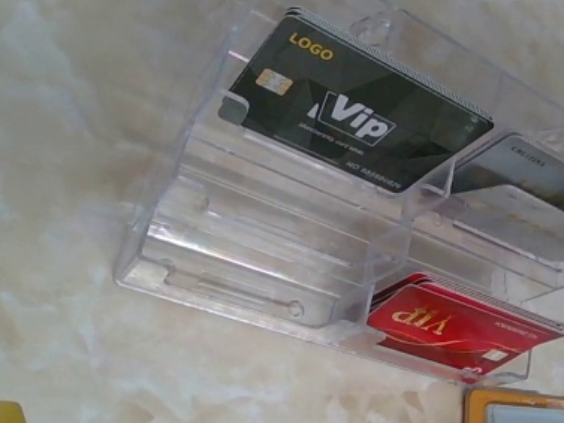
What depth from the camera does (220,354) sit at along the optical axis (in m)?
0.247

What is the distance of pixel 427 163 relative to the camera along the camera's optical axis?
0.230m

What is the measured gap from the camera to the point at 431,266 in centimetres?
28.3

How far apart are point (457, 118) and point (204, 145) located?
11.3 centimetres

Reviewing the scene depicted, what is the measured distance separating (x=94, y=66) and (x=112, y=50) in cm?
1.2

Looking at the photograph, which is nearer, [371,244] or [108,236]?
[108,236]

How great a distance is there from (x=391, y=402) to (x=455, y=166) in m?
0.121

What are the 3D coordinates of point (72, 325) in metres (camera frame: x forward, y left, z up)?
(0.224, 0.078, -0.043)

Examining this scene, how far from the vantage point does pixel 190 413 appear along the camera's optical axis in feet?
0.772

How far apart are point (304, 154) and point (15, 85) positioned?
116mm

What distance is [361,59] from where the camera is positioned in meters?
0.190

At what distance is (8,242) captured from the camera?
221mm

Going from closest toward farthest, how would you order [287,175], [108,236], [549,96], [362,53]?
[362,53]
[108,236]
[287,175]
[549,96]

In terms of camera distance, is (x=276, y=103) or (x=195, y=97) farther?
(x=195, y=97)

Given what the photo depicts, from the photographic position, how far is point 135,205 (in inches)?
9.68

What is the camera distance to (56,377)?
217mm

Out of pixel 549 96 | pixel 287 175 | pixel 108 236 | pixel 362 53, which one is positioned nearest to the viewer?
pixel 362 53

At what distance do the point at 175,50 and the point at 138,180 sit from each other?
6.5cm

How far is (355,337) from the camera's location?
25.5 centimetres

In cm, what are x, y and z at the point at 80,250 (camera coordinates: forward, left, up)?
(23.2, 7.8, -1.5)

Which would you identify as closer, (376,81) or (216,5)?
(376,81)

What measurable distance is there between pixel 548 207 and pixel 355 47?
120 mm

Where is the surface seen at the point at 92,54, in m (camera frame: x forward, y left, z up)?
(0.253, 0.079, 0.066)
